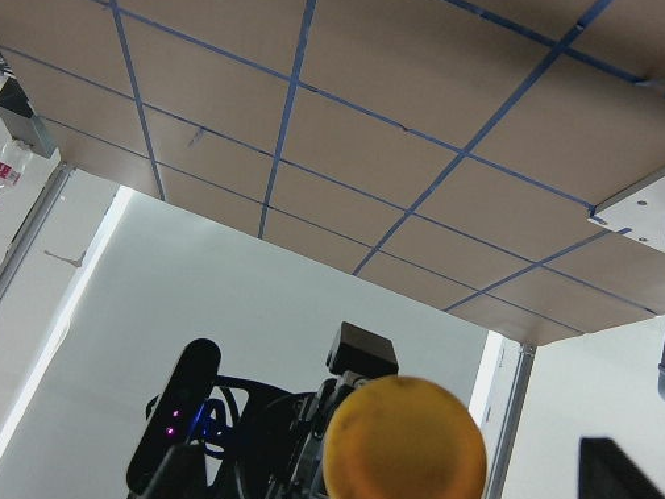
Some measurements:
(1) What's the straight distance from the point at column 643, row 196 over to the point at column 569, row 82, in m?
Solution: 0.201m
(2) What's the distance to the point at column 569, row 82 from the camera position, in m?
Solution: 0.603m
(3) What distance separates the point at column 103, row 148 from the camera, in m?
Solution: 1.193m
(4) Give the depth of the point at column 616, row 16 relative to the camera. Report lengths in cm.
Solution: 50.8cm
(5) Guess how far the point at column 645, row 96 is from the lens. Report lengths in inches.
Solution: 23.0in
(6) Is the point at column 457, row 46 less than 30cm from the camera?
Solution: no
